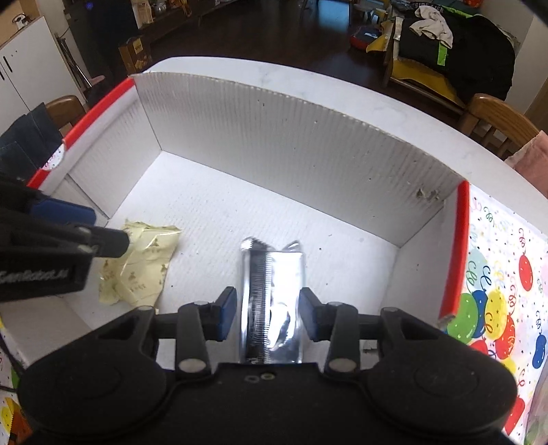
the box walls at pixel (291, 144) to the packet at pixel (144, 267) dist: 14.8 cm
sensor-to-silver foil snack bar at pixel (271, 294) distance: 18.0 cm
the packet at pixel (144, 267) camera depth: 18.4 cm
